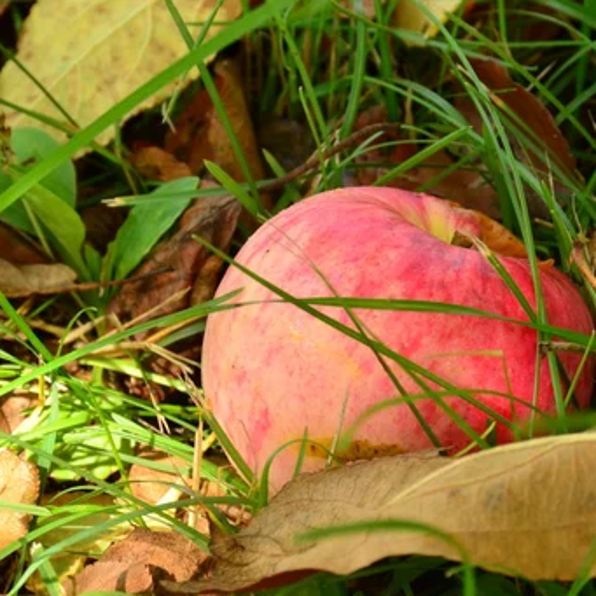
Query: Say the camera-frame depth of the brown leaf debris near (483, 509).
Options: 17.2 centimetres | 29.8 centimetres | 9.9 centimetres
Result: 29.8 centimetres
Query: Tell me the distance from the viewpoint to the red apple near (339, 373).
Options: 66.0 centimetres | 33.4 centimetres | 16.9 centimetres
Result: 33.4 centimetres
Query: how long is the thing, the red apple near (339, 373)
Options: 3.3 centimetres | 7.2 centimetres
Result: 7.2 centimetres
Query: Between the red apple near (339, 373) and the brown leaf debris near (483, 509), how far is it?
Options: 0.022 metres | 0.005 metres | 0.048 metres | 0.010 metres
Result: 0.048 metres
